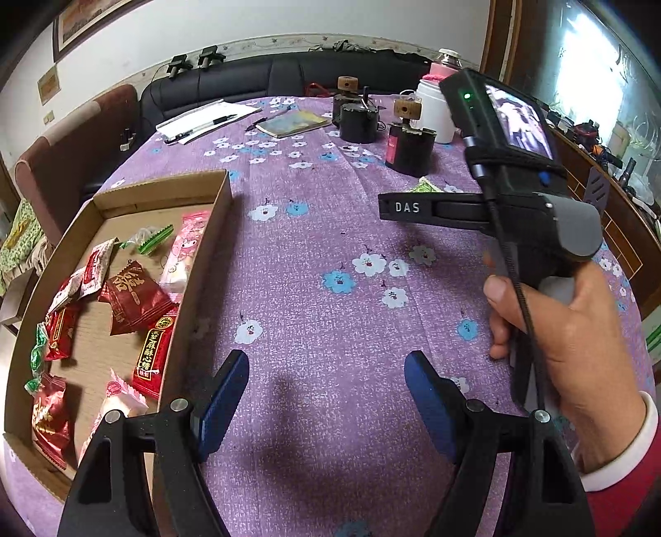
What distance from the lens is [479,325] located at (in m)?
0.168

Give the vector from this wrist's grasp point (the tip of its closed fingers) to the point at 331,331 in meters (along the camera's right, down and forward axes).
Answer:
(0.003, -0.004, 0.033)

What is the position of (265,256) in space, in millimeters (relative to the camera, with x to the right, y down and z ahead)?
(-49, -22, 198)

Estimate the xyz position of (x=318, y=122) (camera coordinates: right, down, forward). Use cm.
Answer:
(-1.4, -27.4, 36.5)

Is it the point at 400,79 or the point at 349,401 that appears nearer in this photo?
the point at 349,401

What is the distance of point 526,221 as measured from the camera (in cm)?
8.5

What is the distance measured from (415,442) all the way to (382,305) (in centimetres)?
9.6

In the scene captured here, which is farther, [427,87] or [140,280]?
[427,87]

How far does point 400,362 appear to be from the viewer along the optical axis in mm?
151

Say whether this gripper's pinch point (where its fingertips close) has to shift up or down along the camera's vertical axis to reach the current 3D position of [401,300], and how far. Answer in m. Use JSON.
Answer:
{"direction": "up", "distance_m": 0.024}

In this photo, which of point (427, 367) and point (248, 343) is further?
point (248, 343)

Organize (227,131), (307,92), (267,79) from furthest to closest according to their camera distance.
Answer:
(267,79) → (307,92) → (227,131)

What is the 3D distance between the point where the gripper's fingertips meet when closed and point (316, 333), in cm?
3.2

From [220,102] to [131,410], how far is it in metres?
0.661

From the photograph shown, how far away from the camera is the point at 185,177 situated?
0.209m

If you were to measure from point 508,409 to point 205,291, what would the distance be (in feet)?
0.783

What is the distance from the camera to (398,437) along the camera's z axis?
0.406ft

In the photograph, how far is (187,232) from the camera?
0.187 meters

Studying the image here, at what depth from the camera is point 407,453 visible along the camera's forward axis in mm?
117

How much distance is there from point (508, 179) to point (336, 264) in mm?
136

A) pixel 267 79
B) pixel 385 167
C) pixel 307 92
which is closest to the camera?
pixel 385 167

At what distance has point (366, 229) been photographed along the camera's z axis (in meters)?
0.219

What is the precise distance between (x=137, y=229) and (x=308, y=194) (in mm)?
190

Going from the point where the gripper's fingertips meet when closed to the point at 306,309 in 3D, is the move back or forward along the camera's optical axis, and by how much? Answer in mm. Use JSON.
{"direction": "forward", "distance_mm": 41}

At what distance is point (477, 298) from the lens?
182mm

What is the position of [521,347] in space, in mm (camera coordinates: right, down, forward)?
(123, 39, 121)

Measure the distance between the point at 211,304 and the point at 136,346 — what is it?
6.8cm
